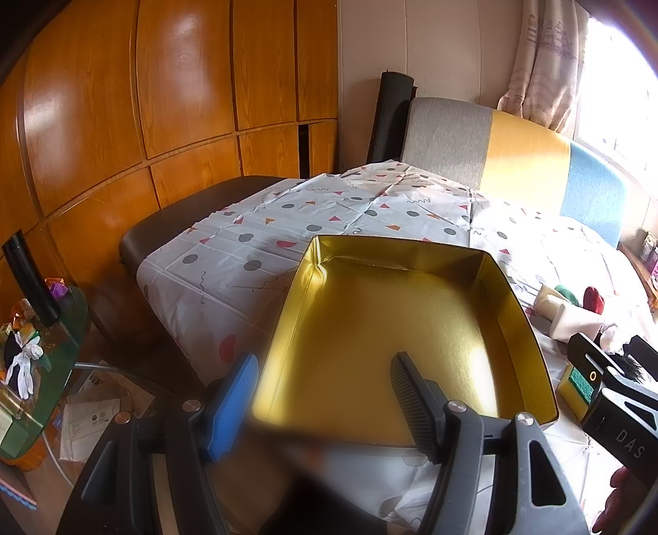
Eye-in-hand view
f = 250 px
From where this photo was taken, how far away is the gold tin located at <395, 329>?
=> 29.0 cm.
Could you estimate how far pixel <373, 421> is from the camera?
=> 20.7 cm.
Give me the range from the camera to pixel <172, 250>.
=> 45.2 cm.
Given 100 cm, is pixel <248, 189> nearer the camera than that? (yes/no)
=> Yes.
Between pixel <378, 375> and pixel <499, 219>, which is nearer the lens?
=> Pixel <378, 375>.
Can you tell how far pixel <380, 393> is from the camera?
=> 22.9 cm.
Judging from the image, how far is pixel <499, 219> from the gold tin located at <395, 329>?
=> 51.6 cm.
